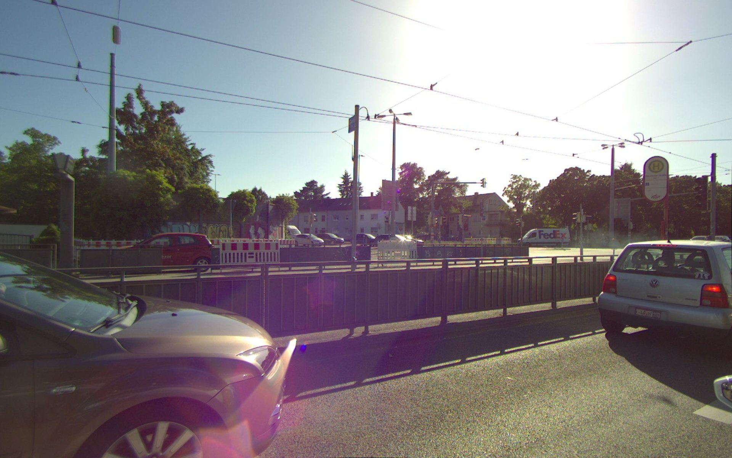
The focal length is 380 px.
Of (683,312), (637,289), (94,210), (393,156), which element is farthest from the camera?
(393,156)

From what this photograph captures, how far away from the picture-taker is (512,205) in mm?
76178

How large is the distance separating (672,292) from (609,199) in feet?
170

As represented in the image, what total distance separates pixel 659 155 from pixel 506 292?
7180mm

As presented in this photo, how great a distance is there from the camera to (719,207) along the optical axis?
7698 cm

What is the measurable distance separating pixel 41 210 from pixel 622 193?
74562 mm

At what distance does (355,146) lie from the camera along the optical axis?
16.6 ft

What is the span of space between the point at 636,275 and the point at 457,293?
99.7 inches

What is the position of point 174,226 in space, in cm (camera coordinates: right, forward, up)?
(-1117, 2155, 31)

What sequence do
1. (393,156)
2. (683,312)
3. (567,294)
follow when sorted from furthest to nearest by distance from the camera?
1. (393,156)
2. (567,294)
3. (683,312)

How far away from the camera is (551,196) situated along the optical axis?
70.0 metres

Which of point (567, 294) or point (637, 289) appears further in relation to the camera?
point (567, 294)

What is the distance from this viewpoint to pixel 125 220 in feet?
64.6

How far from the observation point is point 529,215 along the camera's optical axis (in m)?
60.9

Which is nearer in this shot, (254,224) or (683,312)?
(683,312)

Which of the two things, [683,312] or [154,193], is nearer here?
[683,312]

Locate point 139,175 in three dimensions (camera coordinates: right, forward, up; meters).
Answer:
(-12.11, 19.82, 2.86)

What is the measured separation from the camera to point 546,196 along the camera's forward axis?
224ft

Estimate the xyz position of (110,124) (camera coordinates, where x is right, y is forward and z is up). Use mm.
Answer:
(-13475, 19580, 5371)

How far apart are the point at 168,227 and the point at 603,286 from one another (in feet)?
70.9

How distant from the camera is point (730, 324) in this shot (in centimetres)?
474

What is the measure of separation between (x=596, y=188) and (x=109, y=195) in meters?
66.7

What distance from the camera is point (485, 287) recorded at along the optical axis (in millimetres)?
6473
